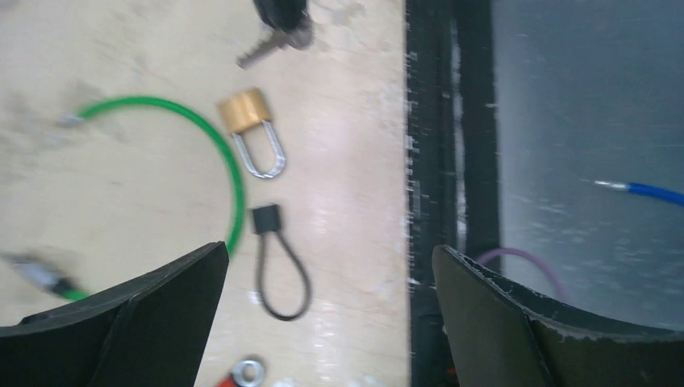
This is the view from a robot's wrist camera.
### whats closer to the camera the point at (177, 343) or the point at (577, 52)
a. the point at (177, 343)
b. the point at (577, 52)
a

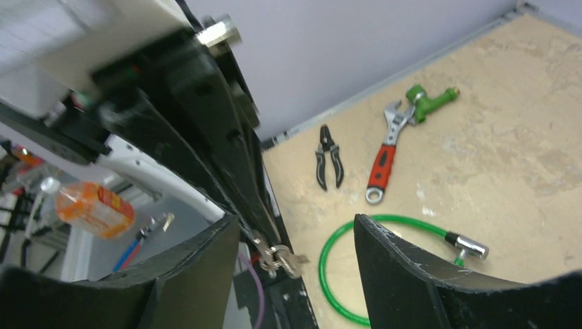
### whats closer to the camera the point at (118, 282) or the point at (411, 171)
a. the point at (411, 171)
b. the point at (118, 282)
b

